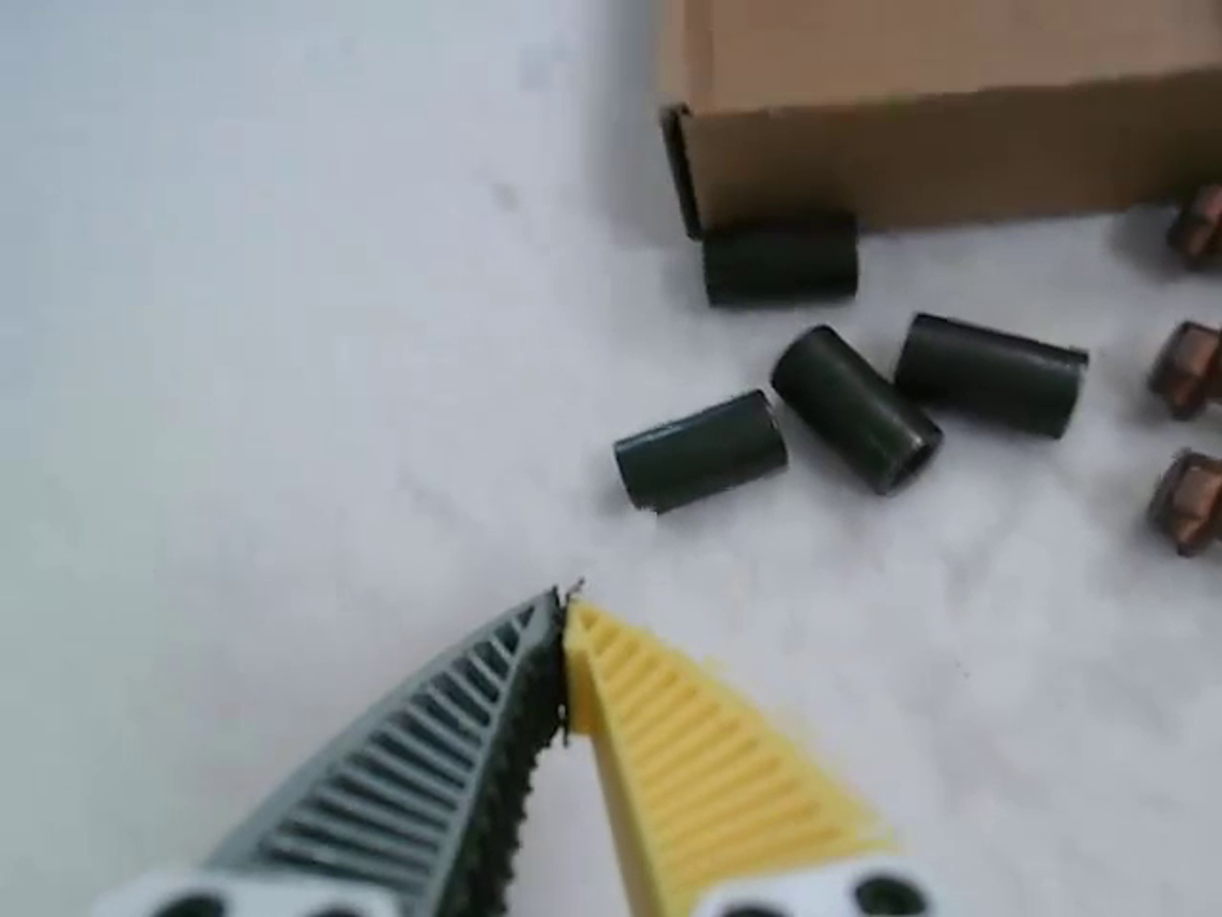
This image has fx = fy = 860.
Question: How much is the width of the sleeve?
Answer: approximately 17mm

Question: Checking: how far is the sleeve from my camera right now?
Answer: approximately 177mm

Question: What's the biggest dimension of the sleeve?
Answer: approximately 33mm

